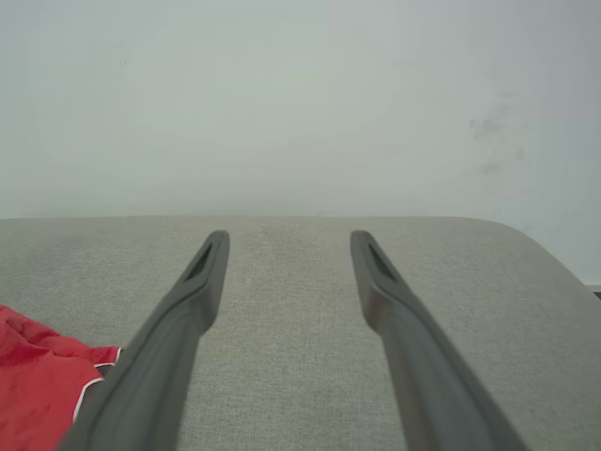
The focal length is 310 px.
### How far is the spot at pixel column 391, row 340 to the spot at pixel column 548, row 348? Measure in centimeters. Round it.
31

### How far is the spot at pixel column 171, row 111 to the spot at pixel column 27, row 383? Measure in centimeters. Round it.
56

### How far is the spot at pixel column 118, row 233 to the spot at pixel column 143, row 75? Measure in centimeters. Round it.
35

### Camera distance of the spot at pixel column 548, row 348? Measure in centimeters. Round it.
28

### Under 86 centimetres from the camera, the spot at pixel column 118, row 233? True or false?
true

